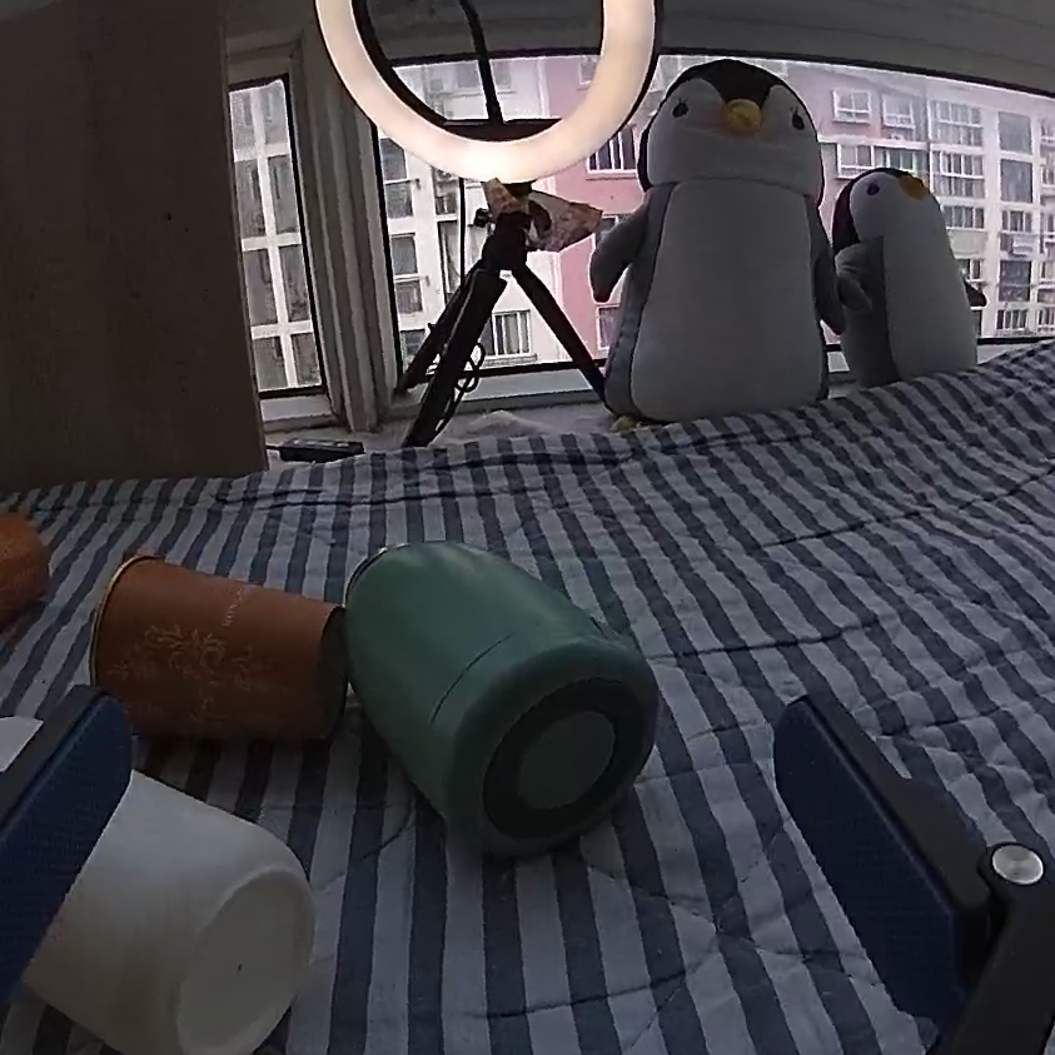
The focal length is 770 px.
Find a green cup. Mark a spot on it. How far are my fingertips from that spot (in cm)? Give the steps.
Where the fingertips would meet: pixel (458, 679), depth ≈ 12.9 cm
Green cup: pixel (518, 717), depth ≈ 19.4 cm
Forward = object depth - fingertip depth = 19.4 - 12.9 = 6.5 cm
Right of the fingertips ≈ 1.6 cm
Down from the fingertips ≈ 2.9 cm
Total distance = sqrt(forward^2 + right^2 + down^2) = sqrt(6.5^2 + 1.6^2 + 2.9^2) = 7.3 cm
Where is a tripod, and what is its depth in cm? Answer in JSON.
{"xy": [448, 344], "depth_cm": 53.6}
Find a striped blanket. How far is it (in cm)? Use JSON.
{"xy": [1033, 621], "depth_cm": 26.8}
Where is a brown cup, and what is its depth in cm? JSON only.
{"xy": [205, 655], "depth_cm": 25.2}
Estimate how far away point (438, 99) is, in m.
0.521
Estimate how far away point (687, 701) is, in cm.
27.2
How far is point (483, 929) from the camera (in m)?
0.189
